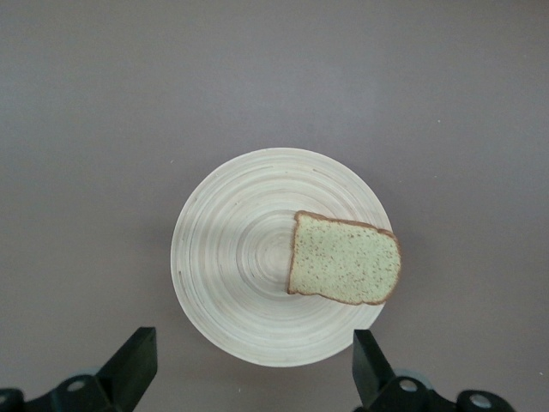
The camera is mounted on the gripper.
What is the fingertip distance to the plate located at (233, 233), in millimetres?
305mm
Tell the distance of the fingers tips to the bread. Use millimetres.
290mm
